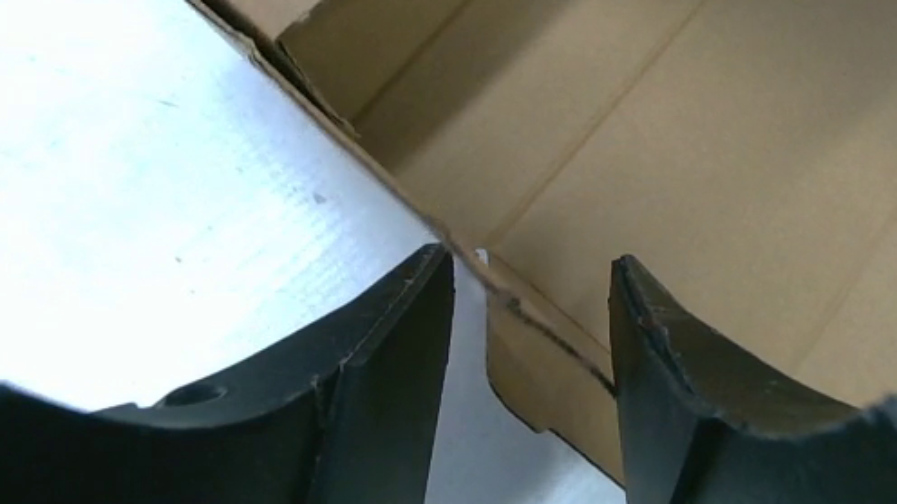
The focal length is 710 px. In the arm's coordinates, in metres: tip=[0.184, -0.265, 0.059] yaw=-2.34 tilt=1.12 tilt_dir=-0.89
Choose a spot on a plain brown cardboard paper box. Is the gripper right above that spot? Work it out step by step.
Plain brown cardboard paper box: at (603, 24)
Spot straight below the gripper: (498, 281)
Offset right in the picture ≈ 0.028 m
Offset up in the picture ≈ 0.076 m
Picture right, in the arm's axes = (cos(yaw), sin(yaw)) = (cos(-2.34), sin(-2.34)) = (-0.696, -0.718)
Picture up, in the arm's axes = (-sin(yaw), cos(yaw)) = (0.718, -0.696)
Move = offset right * picture right + offset up * picture up = 0.028 * (-0.696, -0.718) + 0.076 * (0.718, -0.696) = (0.035, -0.073) m
Goal = tip + move = (0.184, -0.265) + (0.035, -0.073) = (0.219, -0.338) m
Length of the move = sqrt(0.035^2 + (-0.073)^2) = 0.081 m
Lined up (within 0.02 m)? 0.081 >= 0.02, so no
